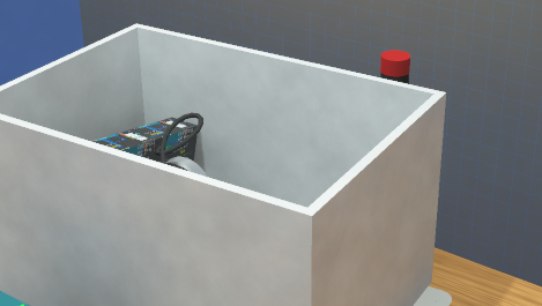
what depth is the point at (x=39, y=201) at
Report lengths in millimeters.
861mm.
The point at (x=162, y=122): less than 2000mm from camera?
Yep.
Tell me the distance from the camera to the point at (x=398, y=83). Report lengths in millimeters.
904mm.
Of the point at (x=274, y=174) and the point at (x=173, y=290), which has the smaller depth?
The point at (x=173, y=290).
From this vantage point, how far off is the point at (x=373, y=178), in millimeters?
777mm.
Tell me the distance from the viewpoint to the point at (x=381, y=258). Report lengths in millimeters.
839mm.
